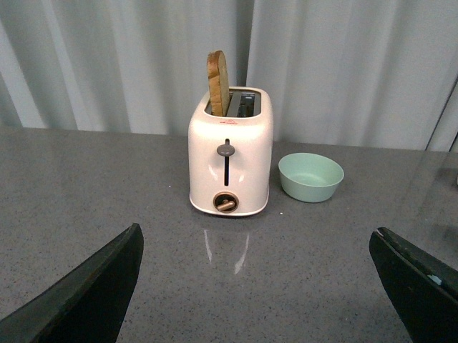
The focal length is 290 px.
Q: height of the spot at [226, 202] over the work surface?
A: approx. 0.047 m
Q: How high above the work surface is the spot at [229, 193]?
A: approx. 0.063 m
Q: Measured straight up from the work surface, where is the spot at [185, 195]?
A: approx. 0.000 m
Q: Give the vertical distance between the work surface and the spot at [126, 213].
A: approx. 0.000 m
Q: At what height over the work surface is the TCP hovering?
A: approx. 0.238 m
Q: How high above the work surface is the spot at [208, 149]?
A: approx. 0.132 m
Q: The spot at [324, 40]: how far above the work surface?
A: approx. 0.247 m
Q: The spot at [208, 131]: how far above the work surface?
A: approx. 0.156 m
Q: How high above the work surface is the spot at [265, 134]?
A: approx. 0.152 m
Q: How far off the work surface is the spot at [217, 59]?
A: approx. 0.235 m
